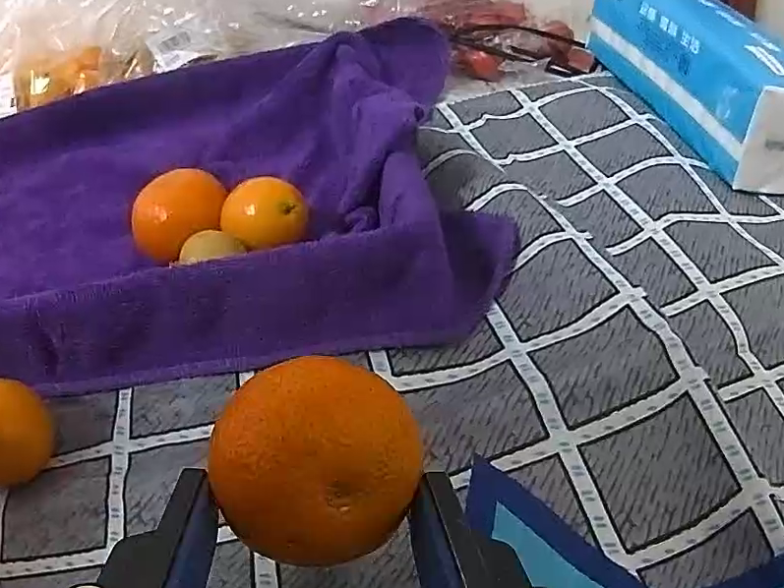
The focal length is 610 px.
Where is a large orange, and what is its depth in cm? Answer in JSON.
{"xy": [316, 458], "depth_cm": 10.3}
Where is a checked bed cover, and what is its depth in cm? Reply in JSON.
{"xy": [747, 353], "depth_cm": 15.8}
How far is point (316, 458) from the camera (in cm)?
10.3
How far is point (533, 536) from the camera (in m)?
0.137
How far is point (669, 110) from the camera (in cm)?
25.2
